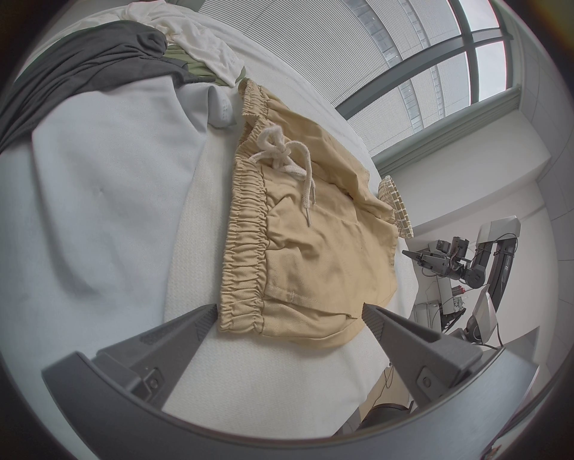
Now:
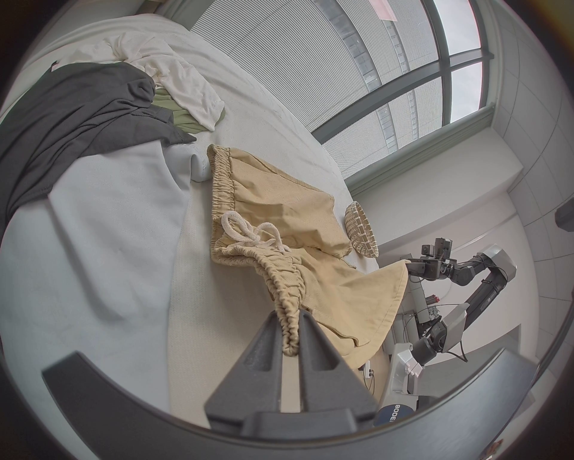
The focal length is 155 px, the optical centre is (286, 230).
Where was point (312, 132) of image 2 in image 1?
[335, 107]
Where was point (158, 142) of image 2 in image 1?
[169, 77]
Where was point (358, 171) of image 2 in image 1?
[384, 150]
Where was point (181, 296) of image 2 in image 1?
[188, 264]
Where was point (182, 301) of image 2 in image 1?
[189, 272]
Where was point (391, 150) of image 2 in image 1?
[417, 130]
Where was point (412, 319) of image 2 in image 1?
[437, 310]
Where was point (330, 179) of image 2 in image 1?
[359, 153]
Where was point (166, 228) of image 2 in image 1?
[172, 170]
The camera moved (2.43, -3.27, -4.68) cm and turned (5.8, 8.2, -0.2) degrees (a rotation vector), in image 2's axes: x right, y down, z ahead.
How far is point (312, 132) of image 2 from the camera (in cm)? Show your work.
In image 1: (335, 107)
Lens distortion: too large to triangulate
Depth ≈ 134.3 cm
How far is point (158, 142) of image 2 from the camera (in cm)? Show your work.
In image 1: (169, 77)
Lens distortion: too large to triangulate
Depth ≈ 12.5 cm
